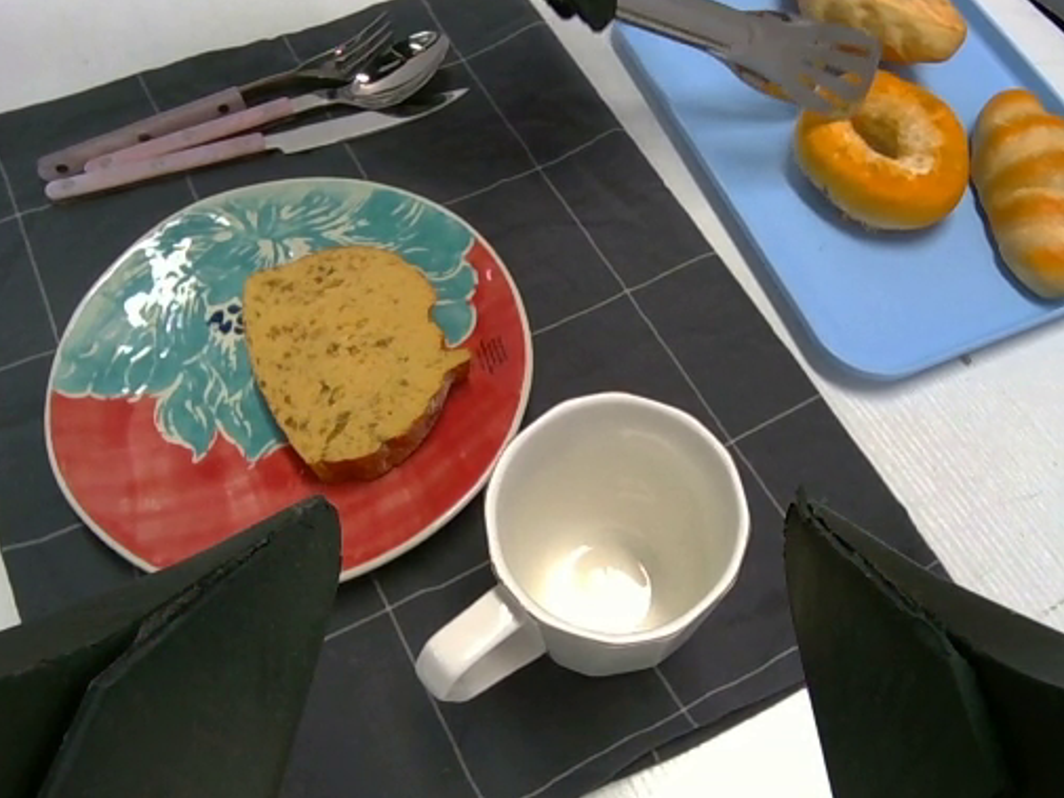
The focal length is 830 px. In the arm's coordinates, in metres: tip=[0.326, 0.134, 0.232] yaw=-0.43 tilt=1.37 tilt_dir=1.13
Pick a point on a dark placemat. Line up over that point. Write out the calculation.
Dark placemat: at (407, 788)
Going straight down, the gripper lands at: (554, 706)
Offset right in the image ≈ -0.056 m
Offset up in the image ≈ -0.031 m
Image right, in the arm's axes = (cos(yaw), sin(yaw)) = (cos(-0.43), sin(-0.43)) = (0.909, -0.417)
Image up, in the arm's axes = (-sin(yaw), cos(yaw)) = (0.417, 0.909)
Move = offset right · image right + offset up · image up = -0.056 · (0.909, -0.417) + (-0.031) · (0.417, 0.909) = (-0.064, -0.005) m
Goal = tip + move = (0.326, 0.134) + (-0.064, -0.005) = (0.262, 0.129) m
Distance to move = √((-0.064)² + (-0.005)²) = 0.064 m
Lined up already (within 0.02 m)? 0.064 ≥ 0.02, so no
